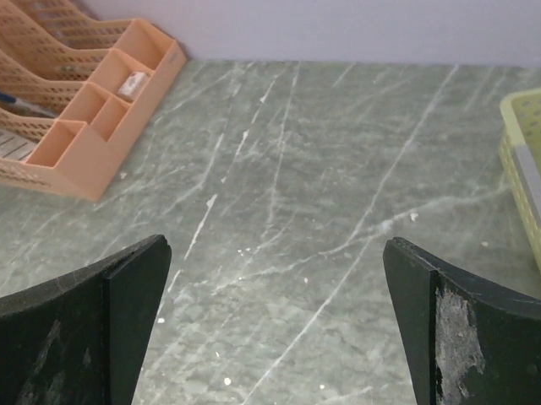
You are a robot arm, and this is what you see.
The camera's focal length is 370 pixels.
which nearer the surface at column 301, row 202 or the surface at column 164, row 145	The surface at column 301, row 202.
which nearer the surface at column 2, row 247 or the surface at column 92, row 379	The surface at column 92, row 379.
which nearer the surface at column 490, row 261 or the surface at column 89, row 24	The surface at column 490, row 261.
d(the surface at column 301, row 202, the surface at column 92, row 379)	379 millimetres.
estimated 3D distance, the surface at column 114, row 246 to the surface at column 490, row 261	465 millimetres.
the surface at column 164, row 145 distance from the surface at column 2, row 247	293 millimetres.
